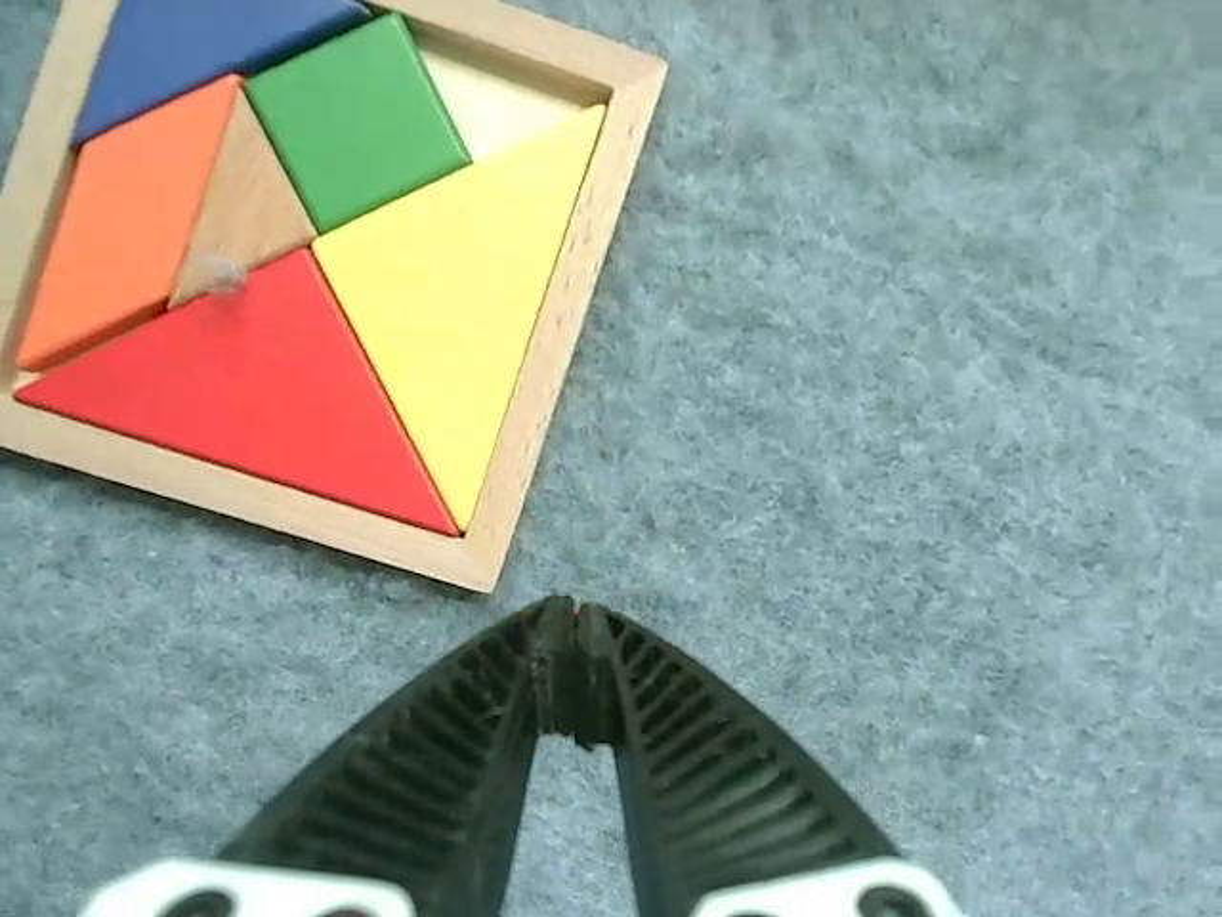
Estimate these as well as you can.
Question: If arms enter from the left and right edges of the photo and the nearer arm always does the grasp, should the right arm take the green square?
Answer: No.

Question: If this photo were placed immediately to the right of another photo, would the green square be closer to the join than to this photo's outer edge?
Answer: Yes.

